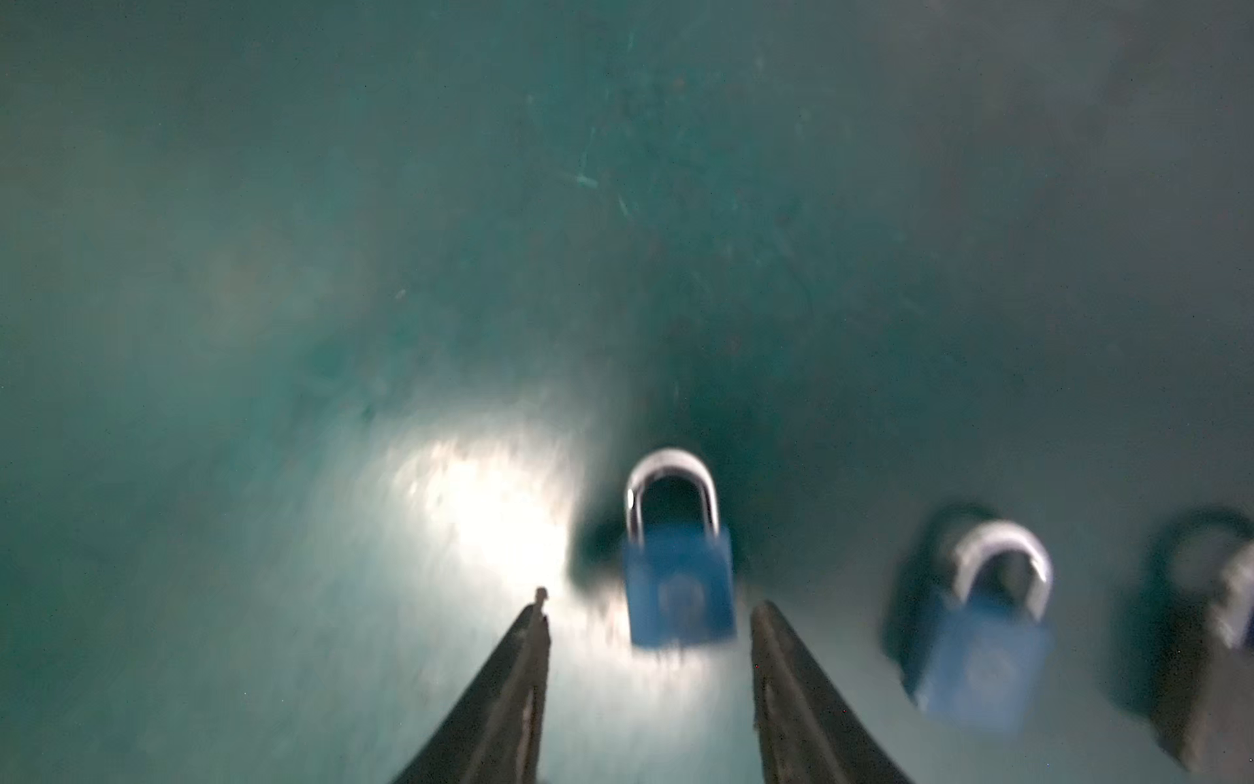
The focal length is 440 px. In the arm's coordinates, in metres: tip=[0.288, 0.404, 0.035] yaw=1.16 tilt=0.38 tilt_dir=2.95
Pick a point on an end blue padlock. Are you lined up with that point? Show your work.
End blue padlock: pixel (678, 590)
Spot straight below the gripper: (647, 616)
Offset right in the image ≈ 0.007 m
Offset up in the image ≈ 0.006 m
Image right, in the arm's axes = (cos(yaw), sin(yaw)) = (cos(1.16), sin(1.16)) = (0.399, 0.917)
Image up, in the arm's axes = (-sin(yaw), cos(yaw)) = (-0.917, 0.399)
Move = offset right × image right + offset up × image up = 0.007 × (0.399, 0.917) + 0.006 × (-0.917, 0.399) = (-0.003, 0.009) m
Goal = tip + move = (0.288, 0.404) + (-0.003, 0.009) = (0.285, 0.413) m
Distance to move = √((-0.003)² + 0.009²) = 0.009 m
Lined up (within 0.02 m)? 0.009 < 0.02, so yes
